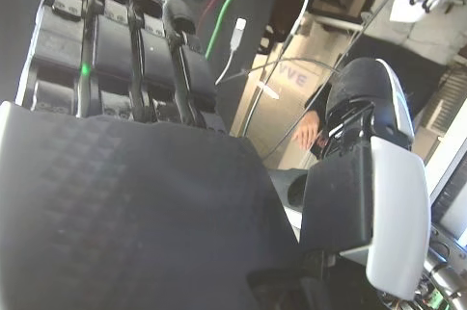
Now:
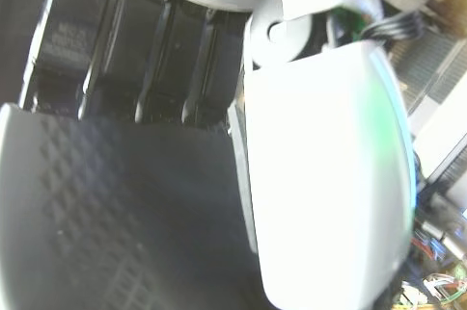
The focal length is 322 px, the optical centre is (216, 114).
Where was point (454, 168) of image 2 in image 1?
[447, 194]
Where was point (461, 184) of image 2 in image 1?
[453, 210]
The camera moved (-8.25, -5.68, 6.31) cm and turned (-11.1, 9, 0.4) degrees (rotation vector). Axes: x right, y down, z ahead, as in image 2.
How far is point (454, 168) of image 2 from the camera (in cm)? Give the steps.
Match in image 1: (447, 194)
Lens distortion: too large to triangulate
Depth: about 44.3 cm
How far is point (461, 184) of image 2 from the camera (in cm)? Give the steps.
Match in image 1: (453, 210)
Lens distortion: too large to triangulate
Depth: about 43.3 cm
